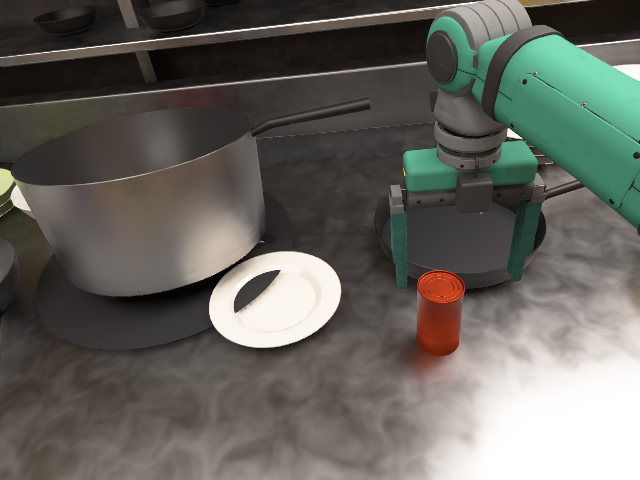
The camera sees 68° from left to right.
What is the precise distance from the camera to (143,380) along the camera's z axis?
760 millimetres

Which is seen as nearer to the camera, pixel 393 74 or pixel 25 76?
pixel 393 74

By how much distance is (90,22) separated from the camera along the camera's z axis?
4.493ft

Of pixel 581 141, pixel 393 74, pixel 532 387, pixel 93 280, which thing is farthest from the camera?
pixel 393 74

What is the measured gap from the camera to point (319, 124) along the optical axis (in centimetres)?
136.2

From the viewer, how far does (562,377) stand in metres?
0.68

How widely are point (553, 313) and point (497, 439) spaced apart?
256 millimetres

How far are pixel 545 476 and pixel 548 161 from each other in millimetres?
746

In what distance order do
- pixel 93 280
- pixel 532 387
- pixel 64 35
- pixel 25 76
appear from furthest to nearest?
pixel 25 76, pixel 64 35, pixel 93 280, pixel 532 387

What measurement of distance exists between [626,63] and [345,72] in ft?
2.41

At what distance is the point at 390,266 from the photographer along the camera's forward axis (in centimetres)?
90.5

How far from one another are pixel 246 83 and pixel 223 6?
34.4cm

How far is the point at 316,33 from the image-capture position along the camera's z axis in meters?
1.57

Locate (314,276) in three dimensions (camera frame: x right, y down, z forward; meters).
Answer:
(-0.010, 0.068, 0.885)

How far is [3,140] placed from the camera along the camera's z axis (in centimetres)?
141.9

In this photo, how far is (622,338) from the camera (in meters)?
0.72

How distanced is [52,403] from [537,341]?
2.517 ft

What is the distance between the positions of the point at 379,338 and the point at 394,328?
33mm

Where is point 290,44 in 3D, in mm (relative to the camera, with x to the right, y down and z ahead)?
(-100, -660, 1591)

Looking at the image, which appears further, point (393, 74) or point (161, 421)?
point (393, 74)

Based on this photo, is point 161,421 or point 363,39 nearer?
point 161,421

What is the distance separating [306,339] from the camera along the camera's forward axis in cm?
78.8

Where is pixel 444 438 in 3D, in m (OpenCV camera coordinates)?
(0.166, 0.265, 0.629)
